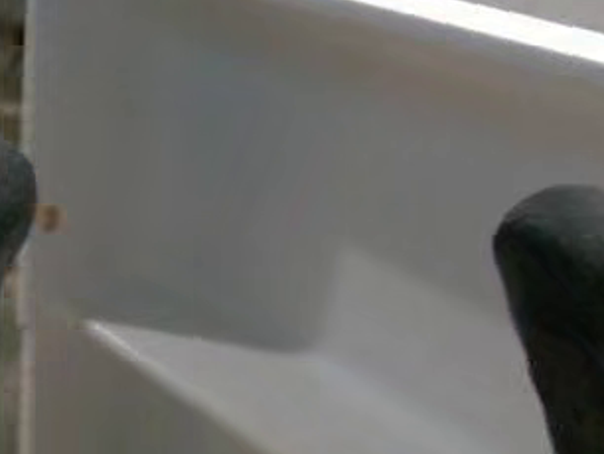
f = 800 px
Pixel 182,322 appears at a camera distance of forty-four centimetres.
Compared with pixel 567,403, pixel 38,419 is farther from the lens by thirty-seven centimetres.
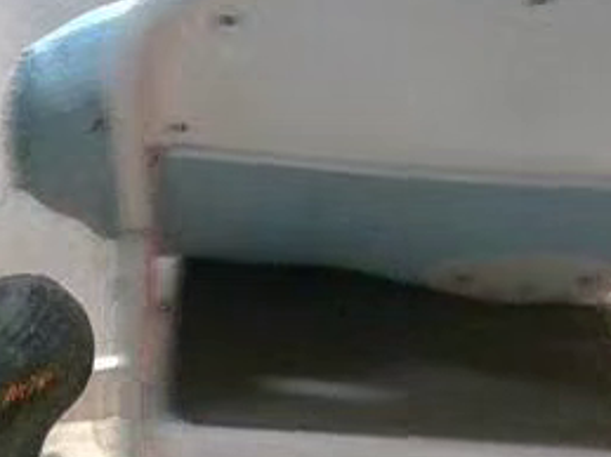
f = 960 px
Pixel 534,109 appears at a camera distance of fifty-two centimetres.
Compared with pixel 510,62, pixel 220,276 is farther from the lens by twenty-eight centimetres.
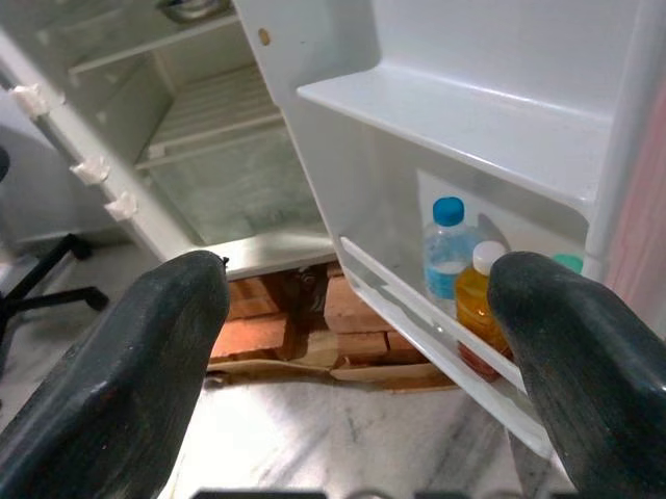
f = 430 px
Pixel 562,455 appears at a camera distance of eight centimetres.
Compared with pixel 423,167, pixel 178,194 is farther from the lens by thirty-three centimetres.
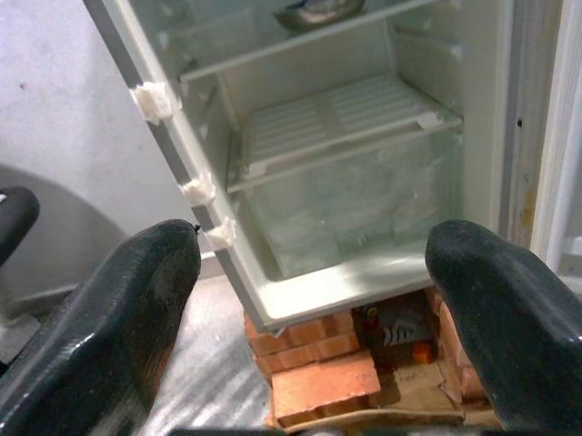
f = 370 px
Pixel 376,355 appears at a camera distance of seventy-nine centimetres.
